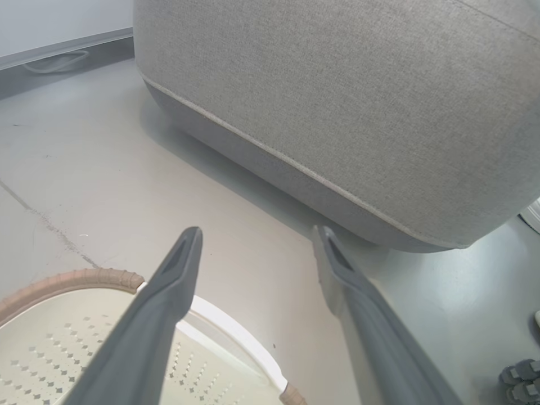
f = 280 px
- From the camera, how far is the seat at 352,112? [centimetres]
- 28.1 centimetres
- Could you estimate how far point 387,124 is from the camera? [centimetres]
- 27.3 centimetres
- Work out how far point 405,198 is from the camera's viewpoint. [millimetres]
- 310 millimetres
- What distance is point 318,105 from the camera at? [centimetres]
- 29.3 centimetres
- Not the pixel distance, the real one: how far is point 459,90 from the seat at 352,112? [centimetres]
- 9.2 centimetres
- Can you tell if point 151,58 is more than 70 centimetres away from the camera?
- no
